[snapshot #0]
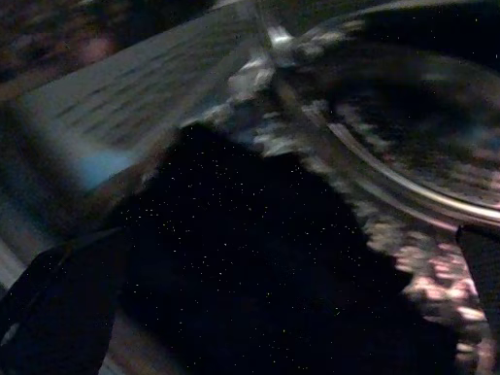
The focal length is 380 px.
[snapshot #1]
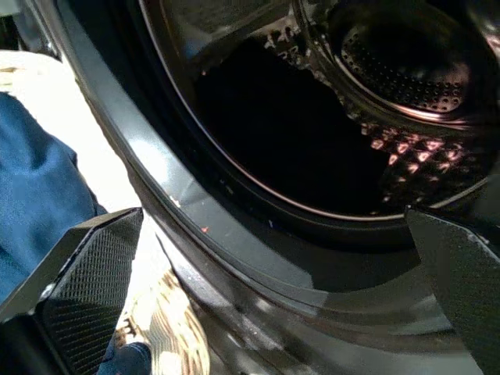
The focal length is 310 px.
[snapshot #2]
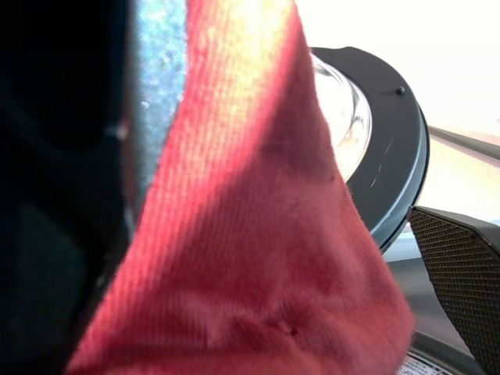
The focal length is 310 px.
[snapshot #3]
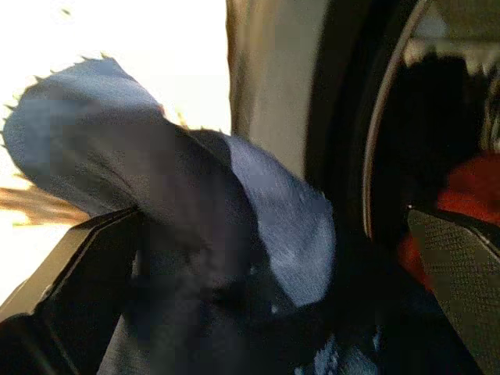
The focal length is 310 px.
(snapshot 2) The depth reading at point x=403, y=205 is 0.275 m.
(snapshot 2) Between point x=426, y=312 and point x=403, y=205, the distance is 0.090 m.
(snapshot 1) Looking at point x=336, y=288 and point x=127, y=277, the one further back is point x=336, y=288.
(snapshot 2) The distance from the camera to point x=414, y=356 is 0.217 m.
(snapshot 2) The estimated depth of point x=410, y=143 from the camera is 0.301 m.
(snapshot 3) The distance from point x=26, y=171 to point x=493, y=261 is 0.142 m.
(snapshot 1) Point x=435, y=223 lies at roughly 0.088 m from the camera.
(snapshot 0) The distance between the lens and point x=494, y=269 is 0.086 m.
